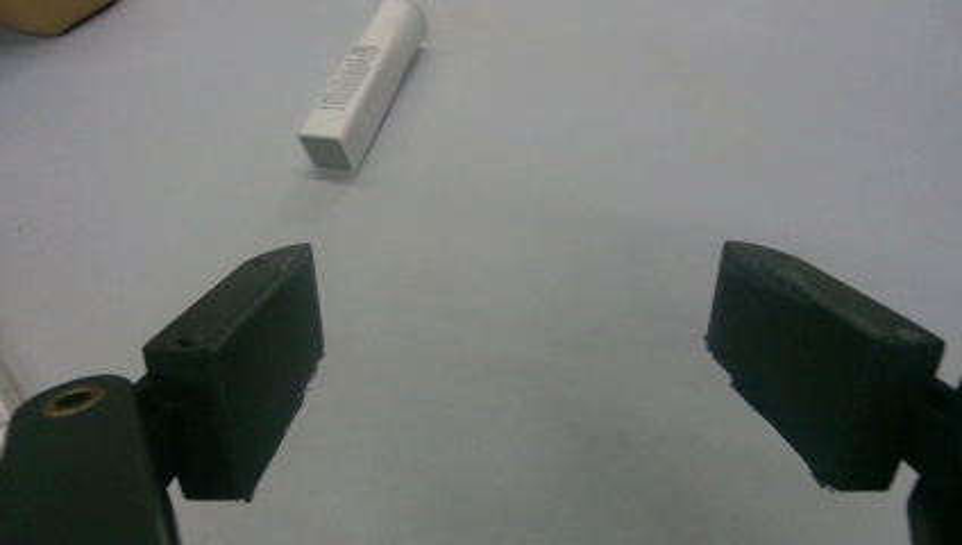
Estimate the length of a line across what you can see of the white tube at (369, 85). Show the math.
True size ≈ 2.5 cm
Endpoints: (336, 69), (393, 97)
Size in pixels = √((393 − 336)² + (97 − 69)²) = 64 px
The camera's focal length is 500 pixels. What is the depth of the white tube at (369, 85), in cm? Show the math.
Depth = focal length × true size / size in pixels = 500 × 2.5 / 64 = 19.5 cm
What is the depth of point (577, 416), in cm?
13.6
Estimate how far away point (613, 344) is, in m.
0.147
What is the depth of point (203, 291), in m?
0.170
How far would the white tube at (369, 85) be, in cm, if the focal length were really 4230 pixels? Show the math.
Depth = focal length × true size / size in pixels = 4230 × 2.5 / 64 = 165.2 cm
